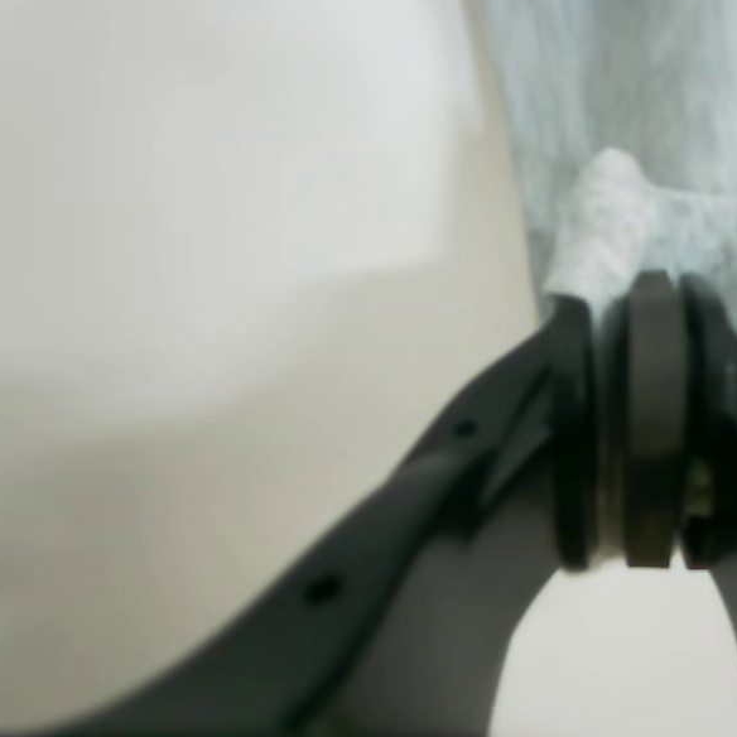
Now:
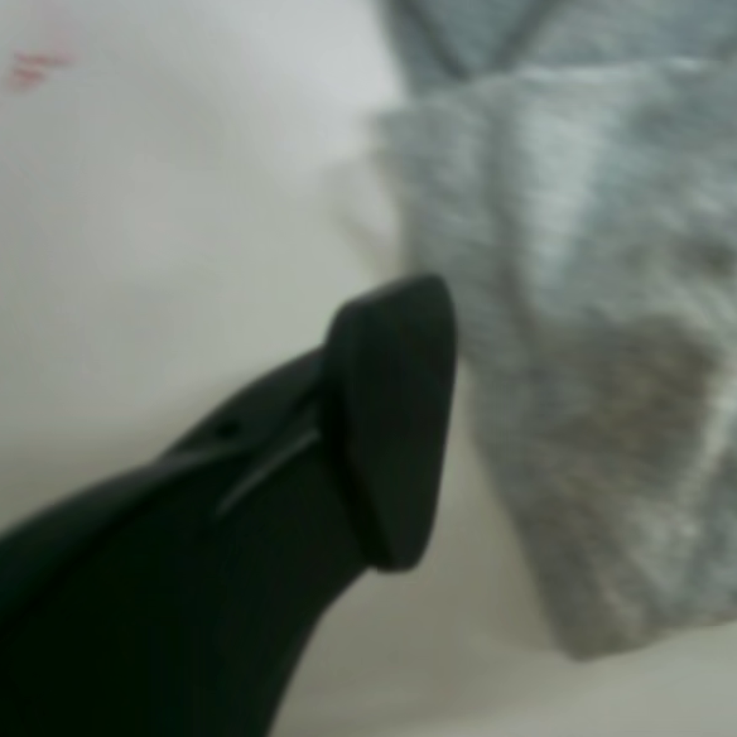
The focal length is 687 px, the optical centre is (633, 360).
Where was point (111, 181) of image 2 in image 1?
out of view
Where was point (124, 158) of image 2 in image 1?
out of view
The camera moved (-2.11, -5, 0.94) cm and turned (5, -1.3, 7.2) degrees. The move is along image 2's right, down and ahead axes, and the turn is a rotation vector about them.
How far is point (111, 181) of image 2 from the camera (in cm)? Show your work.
Match in image 1: out of view, so can't triangulate
Depth by eye: about 21.3 cm
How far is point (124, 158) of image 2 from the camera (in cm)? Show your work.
Match in image 1: out of view, so can't triangulate
Depth by eye: about 21.1 cm
